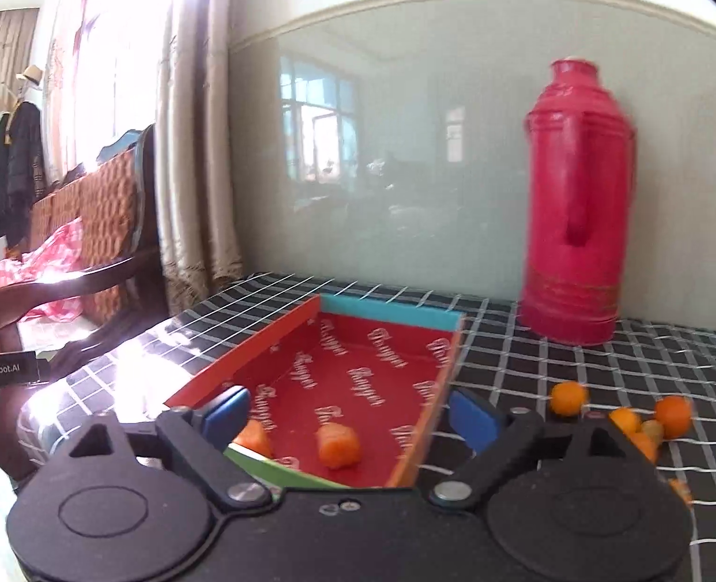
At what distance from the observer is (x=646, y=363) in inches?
12.10

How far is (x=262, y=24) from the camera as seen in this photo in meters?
0.59

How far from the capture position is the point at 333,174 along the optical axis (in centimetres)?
61.9

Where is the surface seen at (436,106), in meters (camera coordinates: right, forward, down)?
(0.127, 0.503, -0.300)

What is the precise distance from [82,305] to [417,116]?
40.58 inches

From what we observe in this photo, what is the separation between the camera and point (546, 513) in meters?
0.04

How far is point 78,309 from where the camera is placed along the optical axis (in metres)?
0.81

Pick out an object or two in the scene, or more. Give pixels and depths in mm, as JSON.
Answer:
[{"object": "loose oranges", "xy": [632, 420], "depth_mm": 197}, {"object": "box", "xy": [350, 380], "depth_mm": 330}, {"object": "cloth", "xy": [571, 361], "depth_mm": 336}, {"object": "red flask", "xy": [577, 205], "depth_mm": 311}]

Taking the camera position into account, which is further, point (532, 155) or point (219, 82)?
point (219, 82)

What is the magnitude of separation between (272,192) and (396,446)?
58.5 cm

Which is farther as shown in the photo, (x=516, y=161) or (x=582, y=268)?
(x=516, y=161)

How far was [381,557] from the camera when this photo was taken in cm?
4.0

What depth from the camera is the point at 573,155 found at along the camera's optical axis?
0.29 meters

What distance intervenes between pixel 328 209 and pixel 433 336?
1.231 ft

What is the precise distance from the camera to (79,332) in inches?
26.11

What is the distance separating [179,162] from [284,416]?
0.55m

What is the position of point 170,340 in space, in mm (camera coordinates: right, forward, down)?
(-250, 417, 64)

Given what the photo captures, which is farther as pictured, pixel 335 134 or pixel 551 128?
pixel 335 134
